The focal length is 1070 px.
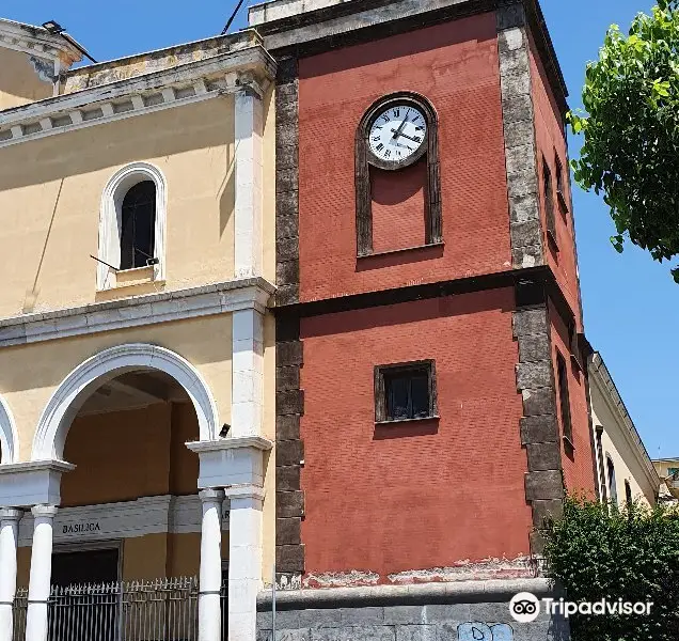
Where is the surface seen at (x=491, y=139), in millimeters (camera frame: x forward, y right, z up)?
(16609, 2368, 2817)

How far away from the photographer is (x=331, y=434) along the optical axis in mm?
16281

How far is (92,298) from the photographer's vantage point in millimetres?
18312

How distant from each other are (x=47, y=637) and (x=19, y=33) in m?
11.0

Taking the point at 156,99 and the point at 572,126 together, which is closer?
the point at 572,126

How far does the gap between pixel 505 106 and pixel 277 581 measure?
8082 mm

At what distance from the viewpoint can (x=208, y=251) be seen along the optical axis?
17.8 meters

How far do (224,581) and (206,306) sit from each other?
453 cm

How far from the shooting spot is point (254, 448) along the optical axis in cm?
1634

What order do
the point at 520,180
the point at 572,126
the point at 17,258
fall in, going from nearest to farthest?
1. the point at 572,126
2. the point at 520,180
3. the point at 17,258

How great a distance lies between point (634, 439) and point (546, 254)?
47.0 feet

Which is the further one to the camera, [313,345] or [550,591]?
[313,345]

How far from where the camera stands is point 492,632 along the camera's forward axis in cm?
1438

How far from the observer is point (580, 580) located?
14.0 m

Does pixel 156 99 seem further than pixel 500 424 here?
Yes

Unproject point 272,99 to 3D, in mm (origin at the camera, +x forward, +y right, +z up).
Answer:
(18391, -1150, 3800)

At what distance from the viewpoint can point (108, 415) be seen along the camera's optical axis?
2198 cm

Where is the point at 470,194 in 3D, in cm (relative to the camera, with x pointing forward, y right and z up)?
(1650, 202, 194)

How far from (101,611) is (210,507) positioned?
386 centimetres

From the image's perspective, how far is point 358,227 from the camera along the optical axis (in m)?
17.0

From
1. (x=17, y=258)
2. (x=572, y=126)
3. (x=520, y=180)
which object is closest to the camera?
(x=572, y=126)

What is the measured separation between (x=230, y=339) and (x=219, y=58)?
192 inches

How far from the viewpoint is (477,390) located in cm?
1554
